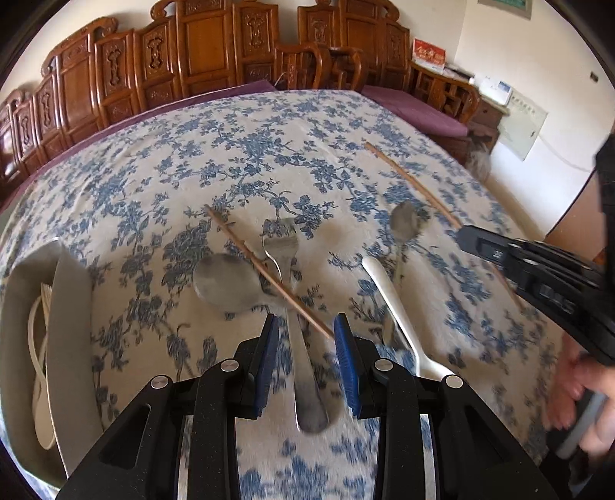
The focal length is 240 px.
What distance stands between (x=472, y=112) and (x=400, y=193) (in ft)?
3.541

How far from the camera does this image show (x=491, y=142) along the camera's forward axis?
1.082 m

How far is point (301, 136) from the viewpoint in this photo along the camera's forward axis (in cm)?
31.6

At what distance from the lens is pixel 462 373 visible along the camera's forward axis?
0.460 feet

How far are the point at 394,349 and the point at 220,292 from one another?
0.132 m

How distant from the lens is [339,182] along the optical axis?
25.5 centimetres

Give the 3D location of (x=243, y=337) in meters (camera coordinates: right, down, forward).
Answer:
(-0.043, 0.051, 0.151)

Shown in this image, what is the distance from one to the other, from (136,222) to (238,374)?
0.725 ft

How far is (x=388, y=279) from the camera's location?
0.578ft

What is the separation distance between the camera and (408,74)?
0.984 metres

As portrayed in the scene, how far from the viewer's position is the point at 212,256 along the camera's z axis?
17.4 cm

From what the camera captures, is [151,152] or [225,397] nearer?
[225,397]

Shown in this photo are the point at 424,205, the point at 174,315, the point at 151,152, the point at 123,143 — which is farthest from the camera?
the point at 123,143

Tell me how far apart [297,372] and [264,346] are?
60 millimetres

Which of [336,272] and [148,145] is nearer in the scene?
[336,272]

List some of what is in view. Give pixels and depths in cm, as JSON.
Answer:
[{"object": "fork", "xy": [291, 307], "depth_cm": 16.6}]

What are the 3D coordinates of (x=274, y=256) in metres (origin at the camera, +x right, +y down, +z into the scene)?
(-0.024, -0.004, 0.174)

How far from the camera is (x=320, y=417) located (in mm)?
124
